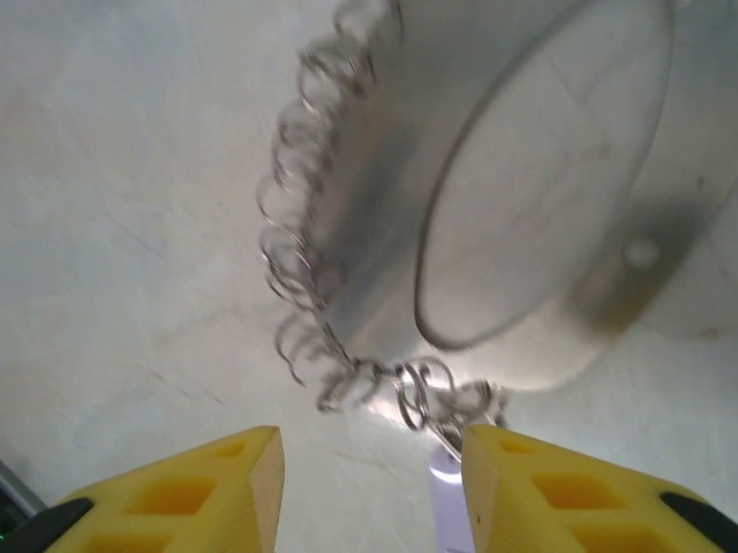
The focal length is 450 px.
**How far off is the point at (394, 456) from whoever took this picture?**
roughly 16.8 centimeters

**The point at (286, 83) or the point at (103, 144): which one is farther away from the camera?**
the point at (103, 144)

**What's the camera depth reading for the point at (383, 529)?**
roughly 17.3 centimeters

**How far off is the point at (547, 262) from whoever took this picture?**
roughly 13.4 centimeters

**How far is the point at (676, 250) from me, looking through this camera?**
roughly 11.7 centimeters

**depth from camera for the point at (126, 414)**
roughly 27.4 centimeters

